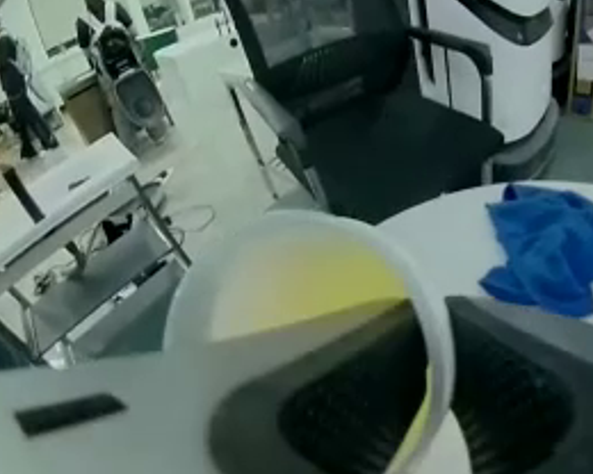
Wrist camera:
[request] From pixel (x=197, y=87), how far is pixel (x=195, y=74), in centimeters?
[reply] The distance is about 13.8 cm.
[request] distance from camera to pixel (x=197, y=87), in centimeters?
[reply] Somewhere near 340.2 cm.
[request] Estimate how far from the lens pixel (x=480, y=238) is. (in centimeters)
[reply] That's 30.1 cm.
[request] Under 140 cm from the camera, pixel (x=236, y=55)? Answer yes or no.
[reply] No
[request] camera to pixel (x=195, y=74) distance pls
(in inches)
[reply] Somewhere near 130.9 in.
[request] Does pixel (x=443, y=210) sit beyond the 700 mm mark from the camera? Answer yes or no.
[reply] No
